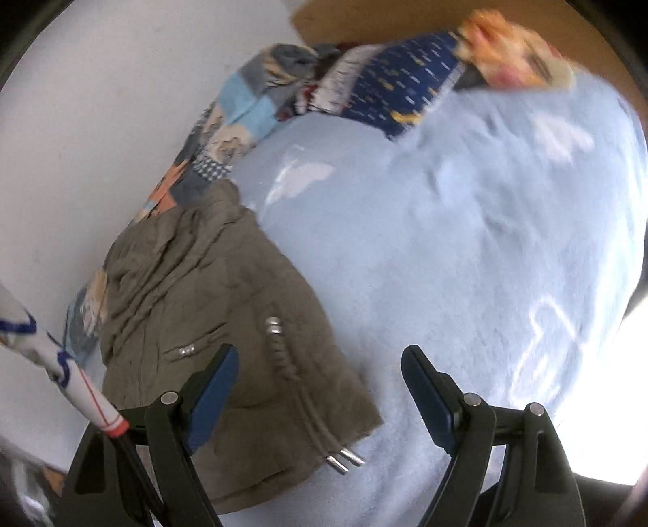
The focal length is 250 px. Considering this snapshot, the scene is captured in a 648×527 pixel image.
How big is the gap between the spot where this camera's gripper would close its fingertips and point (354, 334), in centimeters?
6.8

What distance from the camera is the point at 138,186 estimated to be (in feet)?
3.098

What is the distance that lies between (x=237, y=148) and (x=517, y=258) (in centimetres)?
75.7

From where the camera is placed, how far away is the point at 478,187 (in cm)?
20.3

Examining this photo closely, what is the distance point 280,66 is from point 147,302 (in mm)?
733

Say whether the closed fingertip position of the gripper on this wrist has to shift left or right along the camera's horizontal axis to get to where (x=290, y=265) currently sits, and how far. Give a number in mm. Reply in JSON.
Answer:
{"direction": "left", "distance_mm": 29}

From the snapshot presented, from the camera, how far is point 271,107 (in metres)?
0.637

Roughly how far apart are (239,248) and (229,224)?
9.4 centimetres

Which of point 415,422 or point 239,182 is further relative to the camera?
point 239,182

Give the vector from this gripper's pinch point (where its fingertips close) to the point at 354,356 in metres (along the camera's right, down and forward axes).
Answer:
(0.024, 0.023, 0.051)

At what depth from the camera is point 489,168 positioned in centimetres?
20.6

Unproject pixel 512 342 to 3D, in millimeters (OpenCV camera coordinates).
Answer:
(127, 42, 124)

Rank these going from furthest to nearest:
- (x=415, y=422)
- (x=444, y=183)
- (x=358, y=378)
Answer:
(x=444, y=183)
(x=358, y=378)
(x=415, y=422)

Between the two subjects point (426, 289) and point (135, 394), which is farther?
point (135, 394)

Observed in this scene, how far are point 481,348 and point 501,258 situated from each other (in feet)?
0.247

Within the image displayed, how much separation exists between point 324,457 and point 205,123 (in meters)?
0.949

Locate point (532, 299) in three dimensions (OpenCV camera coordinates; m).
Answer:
(0.150, 0.015, 0.128)

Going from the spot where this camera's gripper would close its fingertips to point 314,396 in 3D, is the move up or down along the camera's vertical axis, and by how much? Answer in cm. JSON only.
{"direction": "down", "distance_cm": 4.3}

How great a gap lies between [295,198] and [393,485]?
36.7 centimetres

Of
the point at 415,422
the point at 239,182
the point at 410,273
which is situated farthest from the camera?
the point at 239,182

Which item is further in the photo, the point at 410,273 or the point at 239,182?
the point at 239,182

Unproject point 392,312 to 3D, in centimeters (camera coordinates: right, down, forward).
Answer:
(5.5, 2.6, 18.5)

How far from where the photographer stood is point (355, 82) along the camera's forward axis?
18.20 inches

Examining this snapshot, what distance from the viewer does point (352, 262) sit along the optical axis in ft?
0.767

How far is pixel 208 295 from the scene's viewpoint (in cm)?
27.4

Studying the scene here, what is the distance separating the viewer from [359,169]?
12.78 inches

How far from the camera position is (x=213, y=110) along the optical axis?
2.163 feet
